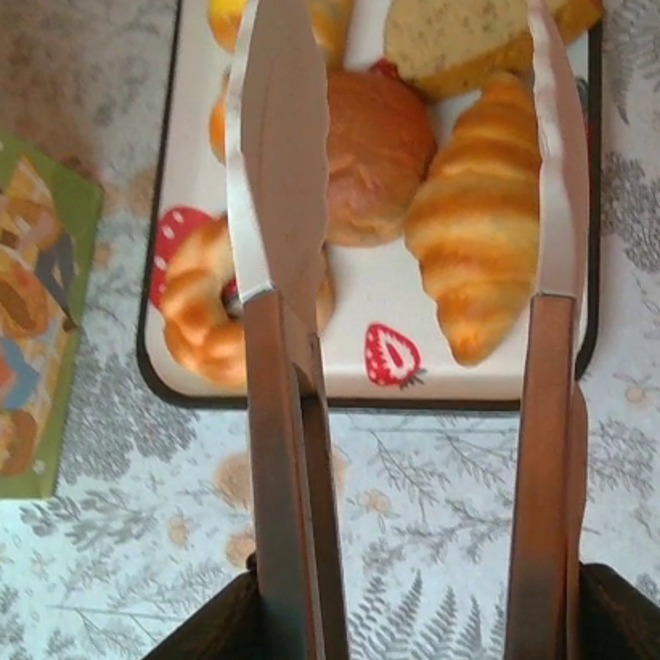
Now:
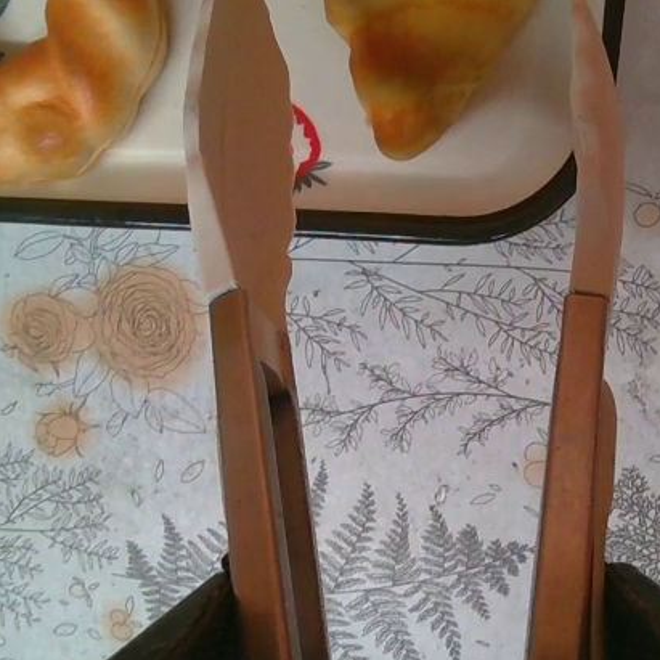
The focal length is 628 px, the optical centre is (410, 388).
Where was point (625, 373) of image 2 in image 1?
[631, 503]
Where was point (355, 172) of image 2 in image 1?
[442, 376]
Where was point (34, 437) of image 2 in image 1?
[225, 552]
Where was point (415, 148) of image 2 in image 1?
[476, 359]
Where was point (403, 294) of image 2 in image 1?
[474, 452]
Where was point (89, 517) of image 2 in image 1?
hidden
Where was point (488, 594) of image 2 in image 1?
out of view
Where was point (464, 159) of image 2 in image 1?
[510, 365]
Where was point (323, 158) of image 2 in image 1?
[422, 366]
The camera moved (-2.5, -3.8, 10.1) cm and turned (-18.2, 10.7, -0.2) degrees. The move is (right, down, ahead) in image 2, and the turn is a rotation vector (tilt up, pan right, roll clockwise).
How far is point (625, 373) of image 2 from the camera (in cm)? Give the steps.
In image 1: (631, 503)
Lens distortion: small
Without the rotation = (631, 503) rotated by (18.2, -10.7, 0.2) degrees = (504, 301)
Disparity in x = 504 - 625 = -121 px
Pixels from centre = 504 - 410 = 94 px
Depth = (focal length × move right - pixels from centre × move ahead) / disparity = (628 × (-2.5) - 94 × 10.1) / (-121) = (-1570 - 949.4) / (-121) = -2519.4 / (-121) = 20.8 cm
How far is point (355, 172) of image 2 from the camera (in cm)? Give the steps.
In image 1: (442, 376)
Lens distortion: small
Without the rotation = (442, 376) rotated by (18.2, -10.7, 0.2) degrees = (322, 166)
Disparity in x = 322 - 355 = -33 px
Pixels from centre = 322 - 410 = -88 px
Depth = (focal length × move right - pixels from centre × move ahead) / disparity = (628 × (-2.5) - (-88) × 10.1) / (-33) = (-1570 - (-888.8)) / (-33) = -681.2 / (-33) = 20.6 cm
